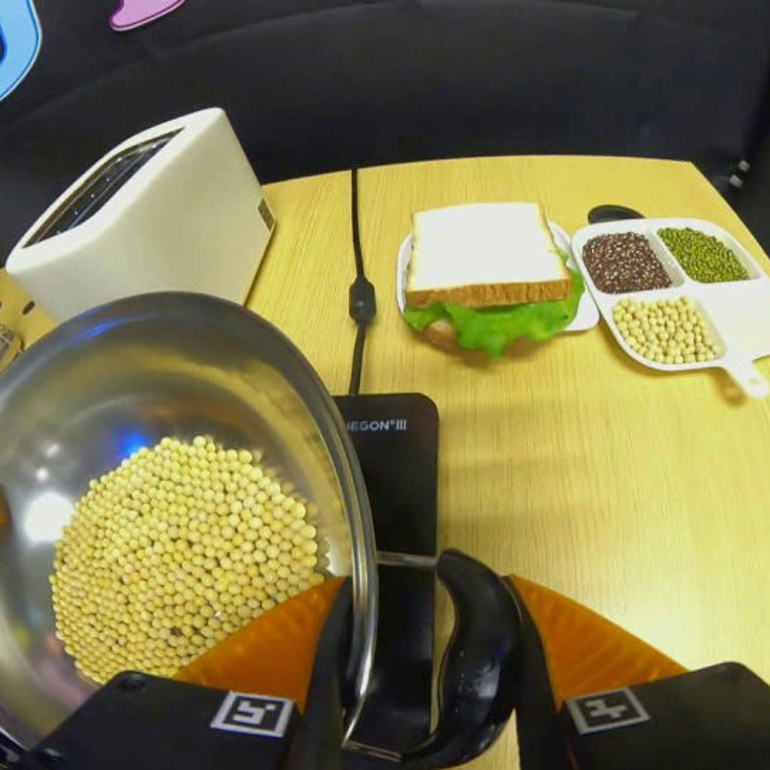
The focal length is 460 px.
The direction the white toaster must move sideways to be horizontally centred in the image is right.
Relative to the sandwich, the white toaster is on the left in the image.
